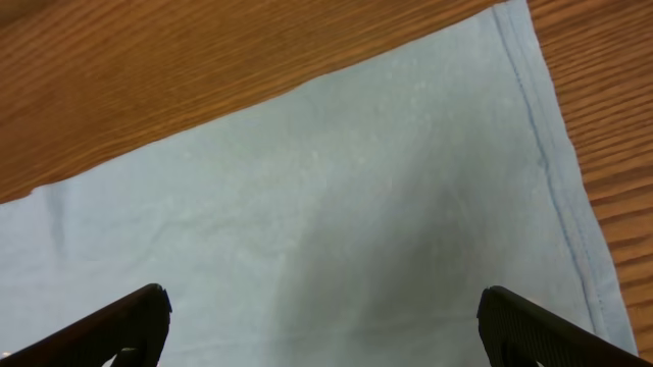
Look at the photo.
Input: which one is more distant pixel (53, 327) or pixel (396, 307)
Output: I think pixel (53, 327).
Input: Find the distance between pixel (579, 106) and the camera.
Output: 6.6in, roughly.
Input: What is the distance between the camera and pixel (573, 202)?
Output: 6.5in or so.
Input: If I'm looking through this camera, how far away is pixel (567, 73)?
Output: Close to 6.7in.
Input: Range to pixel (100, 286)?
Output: Roughly 8.9in.
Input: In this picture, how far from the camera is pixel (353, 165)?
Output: Pixel (353, 165) sits about 7.6in away.
